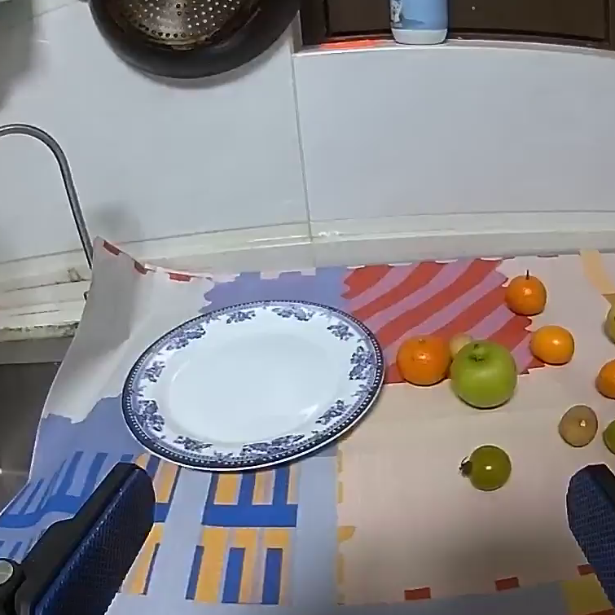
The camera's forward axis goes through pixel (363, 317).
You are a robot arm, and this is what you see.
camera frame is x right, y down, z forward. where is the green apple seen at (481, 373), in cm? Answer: (8.6, 3.4, 34.5)
